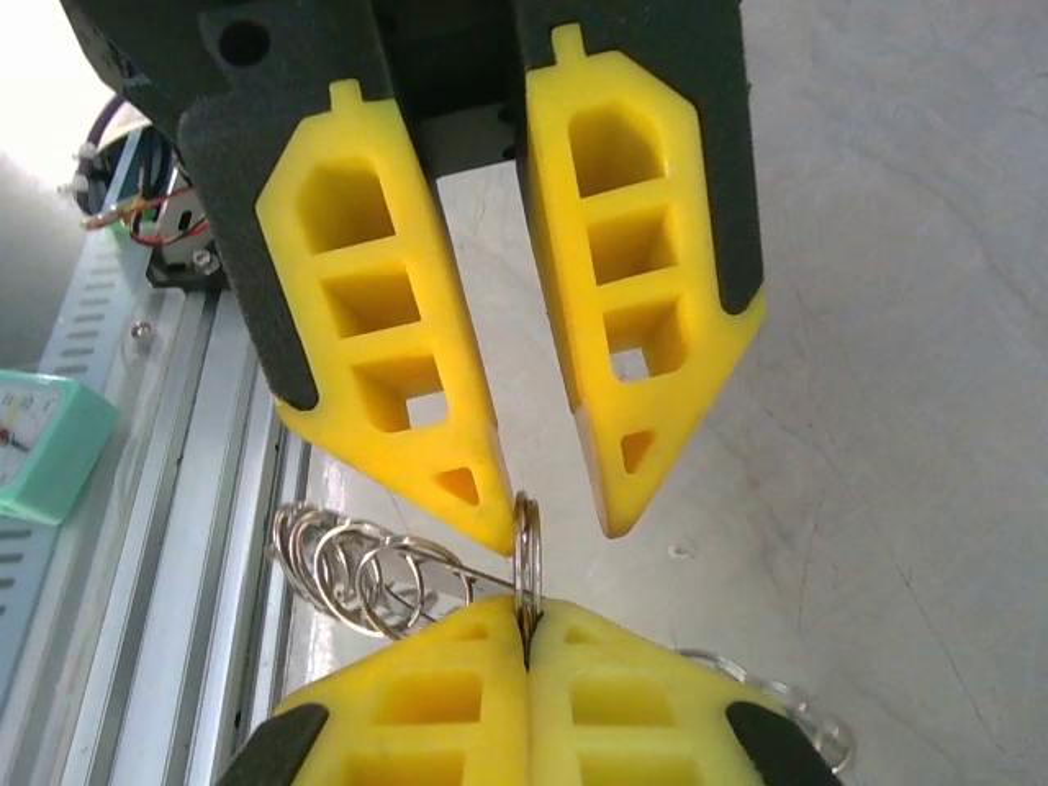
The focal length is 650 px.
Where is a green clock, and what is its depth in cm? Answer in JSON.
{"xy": [56, 424], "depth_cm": 27.8}
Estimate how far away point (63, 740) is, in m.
0.246
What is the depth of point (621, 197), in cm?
8.0
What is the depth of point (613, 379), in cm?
8.6
